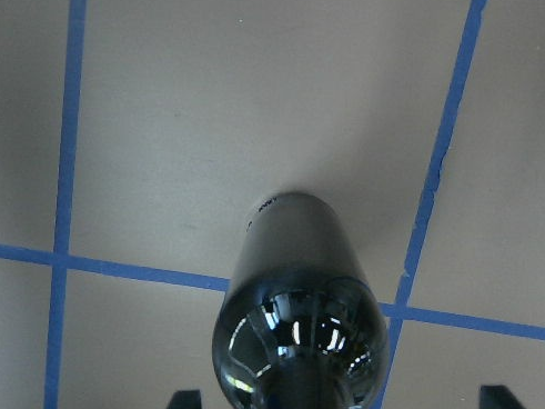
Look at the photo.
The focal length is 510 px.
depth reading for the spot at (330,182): 0.345 metres
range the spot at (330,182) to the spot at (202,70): 0.110 metres
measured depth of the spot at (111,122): 0.340 metres
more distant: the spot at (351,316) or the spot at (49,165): The spot at (49,165)
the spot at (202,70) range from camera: 0.329 metres
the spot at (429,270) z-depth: 0.358 metres
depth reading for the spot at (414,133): 0.335 metres
